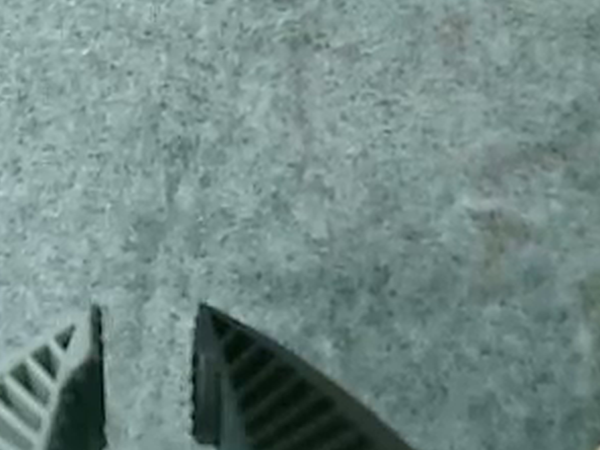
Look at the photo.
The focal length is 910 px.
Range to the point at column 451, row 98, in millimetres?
192 mm
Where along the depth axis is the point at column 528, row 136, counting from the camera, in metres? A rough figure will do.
0.19 m
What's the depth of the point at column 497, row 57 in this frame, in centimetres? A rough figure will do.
19 cm
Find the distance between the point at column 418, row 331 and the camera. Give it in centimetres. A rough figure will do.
18 cm
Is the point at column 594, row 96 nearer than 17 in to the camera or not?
Yes
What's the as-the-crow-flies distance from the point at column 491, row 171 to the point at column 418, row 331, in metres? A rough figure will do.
0.04 m
